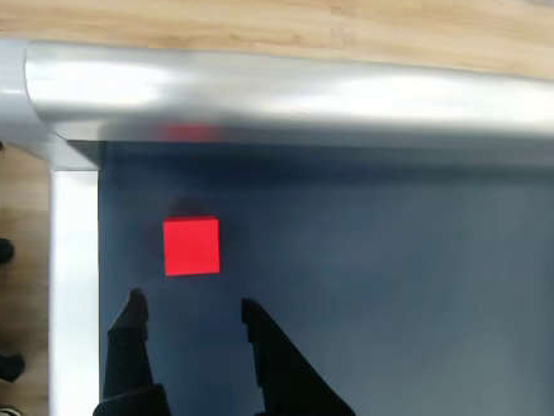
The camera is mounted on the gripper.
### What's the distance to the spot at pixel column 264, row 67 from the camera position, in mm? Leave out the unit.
109

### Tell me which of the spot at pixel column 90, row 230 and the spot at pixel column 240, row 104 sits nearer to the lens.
spot at pixel column 240, row 104

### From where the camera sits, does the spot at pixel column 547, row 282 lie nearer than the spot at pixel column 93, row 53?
No.

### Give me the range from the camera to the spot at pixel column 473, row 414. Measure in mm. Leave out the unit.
253

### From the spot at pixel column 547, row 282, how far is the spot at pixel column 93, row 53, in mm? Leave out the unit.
345

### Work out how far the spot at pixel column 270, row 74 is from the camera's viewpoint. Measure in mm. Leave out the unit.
109

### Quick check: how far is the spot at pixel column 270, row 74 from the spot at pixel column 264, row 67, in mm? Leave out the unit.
3

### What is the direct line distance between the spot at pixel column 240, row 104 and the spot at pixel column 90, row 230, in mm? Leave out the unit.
119

